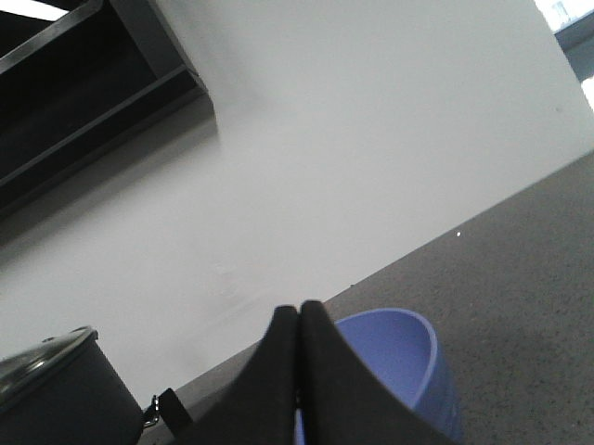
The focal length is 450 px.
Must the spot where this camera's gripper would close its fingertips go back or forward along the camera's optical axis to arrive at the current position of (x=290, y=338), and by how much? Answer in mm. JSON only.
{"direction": "back", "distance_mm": 25}

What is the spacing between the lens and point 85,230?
0.602 meters

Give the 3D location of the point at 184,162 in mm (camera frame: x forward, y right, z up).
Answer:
(595, -152, 66)

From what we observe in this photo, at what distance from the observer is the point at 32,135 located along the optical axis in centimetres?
56.7

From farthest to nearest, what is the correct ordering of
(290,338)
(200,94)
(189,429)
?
(200,94) → (290,338) → (189,429)

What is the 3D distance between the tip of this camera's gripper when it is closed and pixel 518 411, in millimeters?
194

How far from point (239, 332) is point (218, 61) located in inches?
14.13

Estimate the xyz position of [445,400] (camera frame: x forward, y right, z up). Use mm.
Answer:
(195, 62, -80)

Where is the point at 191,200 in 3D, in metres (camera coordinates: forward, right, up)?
(0.599, -0.144, 0.016)

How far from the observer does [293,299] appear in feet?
2.019

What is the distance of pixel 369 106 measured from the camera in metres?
0.589

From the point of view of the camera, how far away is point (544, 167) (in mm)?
598

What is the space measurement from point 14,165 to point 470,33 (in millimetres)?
594

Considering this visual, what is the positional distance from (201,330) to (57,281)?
202mm

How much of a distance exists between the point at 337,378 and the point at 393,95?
0.553 m

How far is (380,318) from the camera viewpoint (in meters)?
0.281

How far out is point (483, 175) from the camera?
1.967 ft

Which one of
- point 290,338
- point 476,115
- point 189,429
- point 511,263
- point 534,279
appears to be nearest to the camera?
point 189,429

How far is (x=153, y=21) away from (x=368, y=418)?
549mm

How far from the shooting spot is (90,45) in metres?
0.548

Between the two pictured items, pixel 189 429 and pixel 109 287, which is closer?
pixel 189 429

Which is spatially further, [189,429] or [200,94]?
[200,94]

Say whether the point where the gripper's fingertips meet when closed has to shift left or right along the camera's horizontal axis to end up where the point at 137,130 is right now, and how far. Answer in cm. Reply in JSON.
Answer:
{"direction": "left", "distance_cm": 19.3}

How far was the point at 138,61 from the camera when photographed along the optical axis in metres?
0.558

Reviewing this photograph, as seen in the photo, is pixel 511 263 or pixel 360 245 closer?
pixel 511 263

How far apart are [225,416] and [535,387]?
0.819 feet

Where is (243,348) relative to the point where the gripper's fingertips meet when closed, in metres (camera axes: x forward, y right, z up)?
(0.504, -0.079, -0.153)
